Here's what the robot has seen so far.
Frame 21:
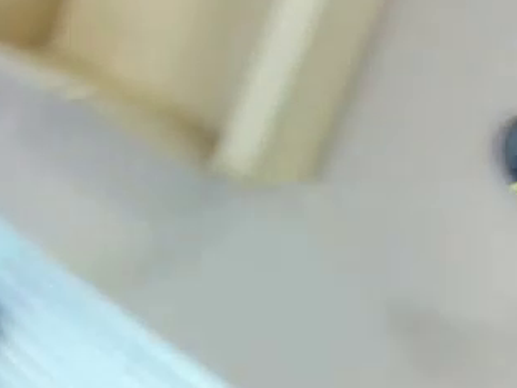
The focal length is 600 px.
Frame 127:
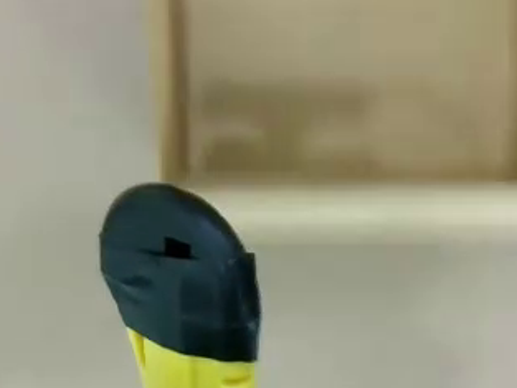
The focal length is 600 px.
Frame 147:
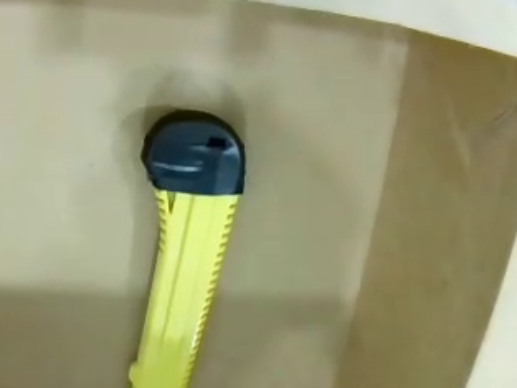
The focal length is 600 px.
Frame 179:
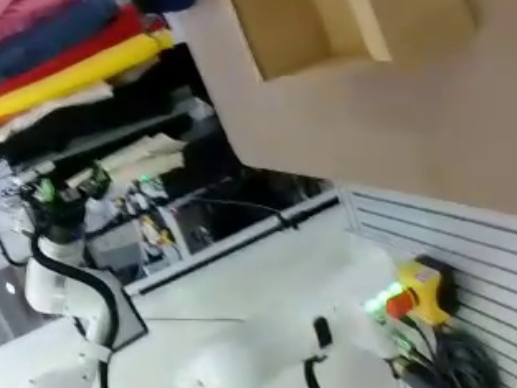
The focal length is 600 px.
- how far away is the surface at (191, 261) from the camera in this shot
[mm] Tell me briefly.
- About 1273 millimeters.
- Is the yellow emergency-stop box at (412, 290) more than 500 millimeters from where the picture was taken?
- Yes
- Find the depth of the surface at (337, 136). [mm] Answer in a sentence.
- I'd say 705 millimeters.
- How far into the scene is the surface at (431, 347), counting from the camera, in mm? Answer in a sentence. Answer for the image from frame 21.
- Its depth is about 335 millimeters.
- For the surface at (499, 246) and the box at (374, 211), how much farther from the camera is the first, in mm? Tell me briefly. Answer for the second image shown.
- by 97 millimeters
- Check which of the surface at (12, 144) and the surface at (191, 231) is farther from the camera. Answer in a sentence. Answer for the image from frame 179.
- The more distant is the surface at (191, 231).
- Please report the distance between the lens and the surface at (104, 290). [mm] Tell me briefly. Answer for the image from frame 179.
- 1037 millimeters, roughly.
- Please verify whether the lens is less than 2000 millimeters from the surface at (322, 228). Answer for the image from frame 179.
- Yes
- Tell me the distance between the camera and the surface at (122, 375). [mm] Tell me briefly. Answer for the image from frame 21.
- 601 millimeters, roughly.
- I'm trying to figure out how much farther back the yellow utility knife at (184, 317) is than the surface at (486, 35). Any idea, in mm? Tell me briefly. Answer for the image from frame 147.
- Estimated 81 millimeters.
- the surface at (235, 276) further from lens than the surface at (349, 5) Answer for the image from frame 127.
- No
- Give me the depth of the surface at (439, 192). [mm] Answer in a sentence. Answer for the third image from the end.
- It's 227 millimeters away.
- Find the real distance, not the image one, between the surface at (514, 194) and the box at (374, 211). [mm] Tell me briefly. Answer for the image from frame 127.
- Best guess: 60 millimeters.
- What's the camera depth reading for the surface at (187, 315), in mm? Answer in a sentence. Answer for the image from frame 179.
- I'd say 1227 millimeters.
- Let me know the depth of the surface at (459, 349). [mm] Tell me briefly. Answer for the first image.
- 328 millimeters, roughly.
